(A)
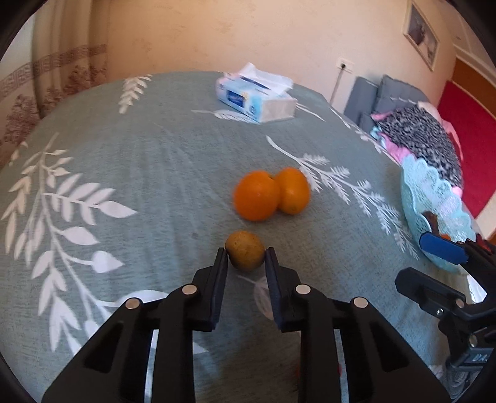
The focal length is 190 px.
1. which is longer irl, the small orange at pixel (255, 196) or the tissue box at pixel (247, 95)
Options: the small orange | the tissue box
the tissue box
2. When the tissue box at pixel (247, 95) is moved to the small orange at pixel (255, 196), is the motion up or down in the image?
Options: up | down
down
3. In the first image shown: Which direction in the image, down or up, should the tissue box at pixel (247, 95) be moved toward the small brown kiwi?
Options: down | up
down
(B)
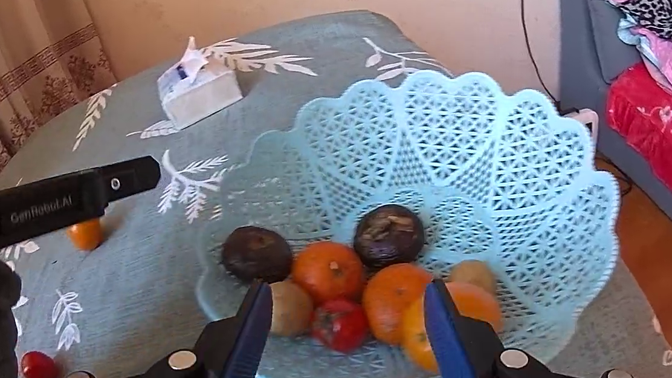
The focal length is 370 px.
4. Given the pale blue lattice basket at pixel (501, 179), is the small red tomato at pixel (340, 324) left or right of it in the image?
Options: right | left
left
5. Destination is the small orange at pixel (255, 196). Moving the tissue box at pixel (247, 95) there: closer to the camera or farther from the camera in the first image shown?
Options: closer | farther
closer
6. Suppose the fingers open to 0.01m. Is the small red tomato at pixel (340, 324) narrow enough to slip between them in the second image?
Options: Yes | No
No
